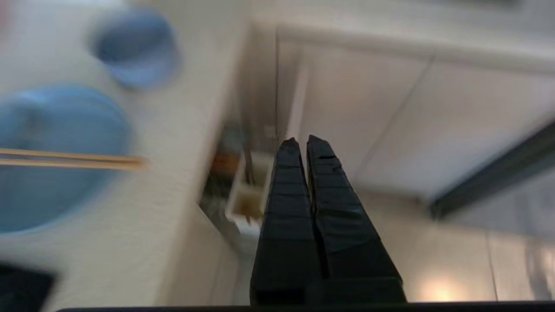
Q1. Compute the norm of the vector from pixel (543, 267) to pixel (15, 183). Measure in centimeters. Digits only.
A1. 153.2

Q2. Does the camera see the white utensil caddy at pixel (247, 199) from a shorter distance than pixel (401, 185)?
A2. yes

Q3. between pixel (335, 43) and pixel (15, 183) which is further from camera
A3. pixel (335, 43)

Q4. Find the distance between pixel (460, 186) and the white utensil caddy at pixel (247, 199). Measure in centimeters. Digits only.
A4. 77.9

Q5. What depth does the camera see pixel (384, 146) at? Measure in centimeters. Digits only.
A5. 81.2

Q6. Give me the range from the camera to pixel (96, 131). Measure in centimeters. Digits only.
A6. 35.0

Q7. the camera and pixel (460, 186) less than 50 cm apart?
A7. no

